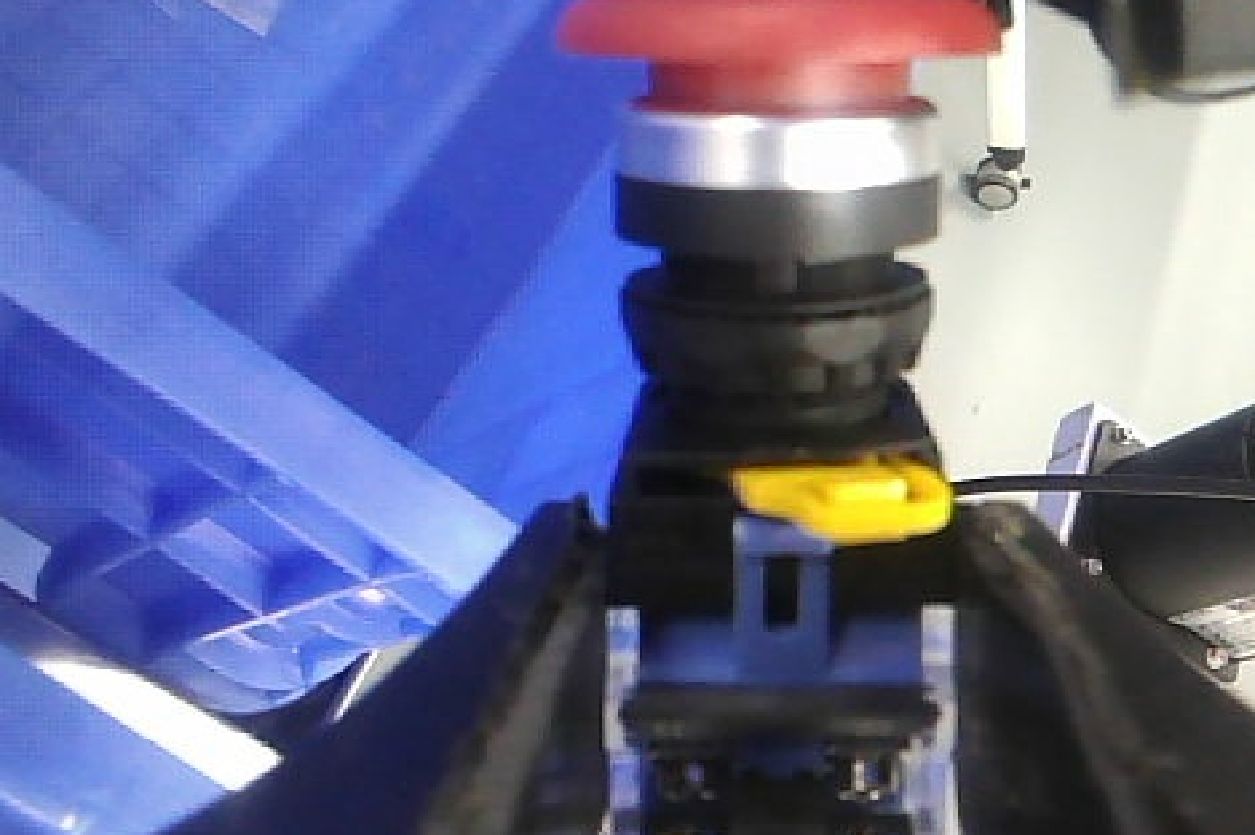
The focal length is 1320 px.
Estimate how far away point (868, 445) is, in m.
0.117
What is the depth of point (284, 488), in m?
0.212
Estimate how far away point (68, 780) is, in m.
0.162
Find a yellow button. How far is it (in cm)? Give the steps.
Location: (892, 499)
Endpoints: (747, 509), (950, 496)
Apparent size = sqrt((950 - 747)^2 + (509 - 496)^2) = 203 px
Actual size ≈ 1.8 cm
Distance = focal length * actual size / apparent size = 1320 * 1.8 / 203 = 11.7 cm
